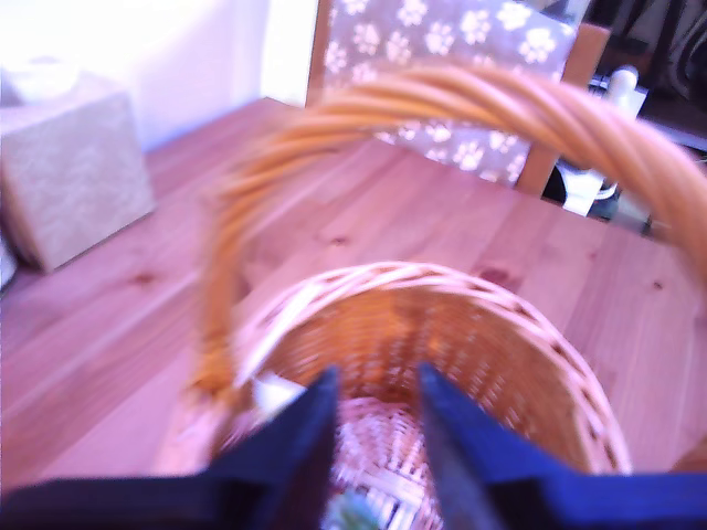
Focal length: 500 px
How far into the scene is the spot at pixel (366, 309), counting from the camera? Somewhere near 28.5 centimetres.
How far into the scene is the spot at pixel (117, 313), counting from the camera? Somewhere near 38.3 centimetres.
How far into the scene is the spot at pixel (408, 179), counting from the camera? Somewhere near 57.1 centimetres.
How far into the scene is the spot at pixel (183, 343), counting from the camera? Somewhere near 36.8 centimetres.
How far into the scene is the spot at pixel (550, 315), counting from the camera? Somewhere near 43.3 centimetres.
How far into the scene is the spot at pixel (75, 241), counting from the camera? Somewhere near 41.2 centimetres.
